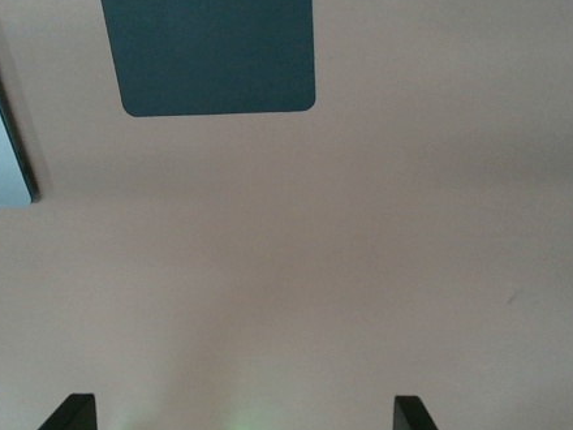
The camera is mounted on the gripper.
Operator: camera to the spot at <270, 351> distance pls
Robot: 538 millimetres
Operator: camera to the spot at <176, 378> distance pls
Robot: 574 millimetres
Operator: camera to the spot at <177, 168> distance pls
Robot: 452 millimetres
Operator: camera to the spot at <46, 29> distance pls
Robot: 409 millimetres
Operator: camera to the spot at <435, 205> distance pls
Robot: 439 millimetres
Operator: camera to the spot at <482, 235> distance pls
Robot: 447 millimetres
